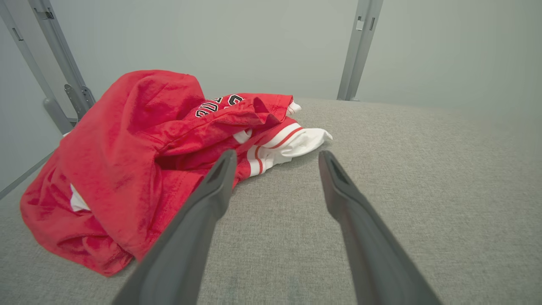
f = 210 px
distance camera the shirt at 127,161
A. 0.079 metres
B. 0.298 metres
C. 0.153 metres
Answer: C
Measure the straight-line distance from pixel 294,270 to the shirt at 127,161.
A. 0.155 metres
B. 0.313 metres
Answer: A
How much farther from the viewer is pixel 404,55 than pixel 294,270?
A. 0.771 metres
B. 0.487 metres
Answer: B
